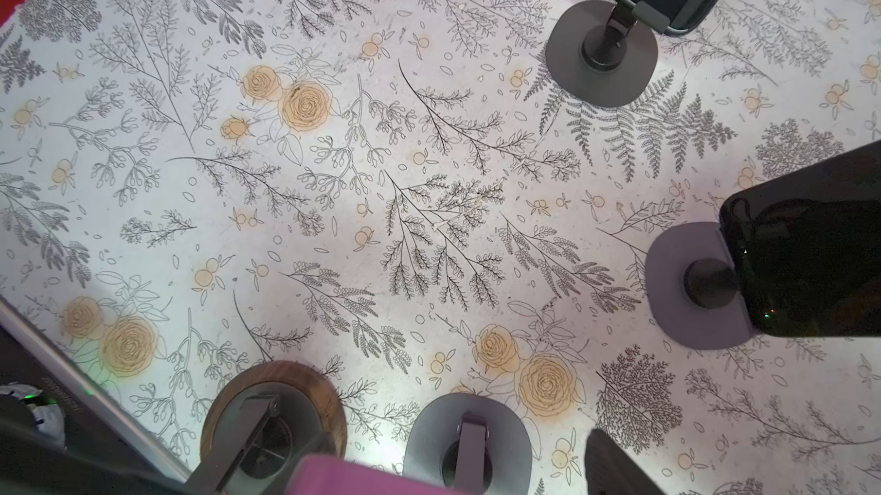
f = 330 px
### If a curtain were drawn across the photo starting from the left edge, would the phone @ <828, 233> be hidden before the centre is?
no

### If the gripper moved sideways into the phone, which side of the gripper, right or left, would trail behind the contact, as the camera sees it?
left

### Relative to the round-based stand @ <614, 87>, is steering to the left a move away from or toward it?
away from

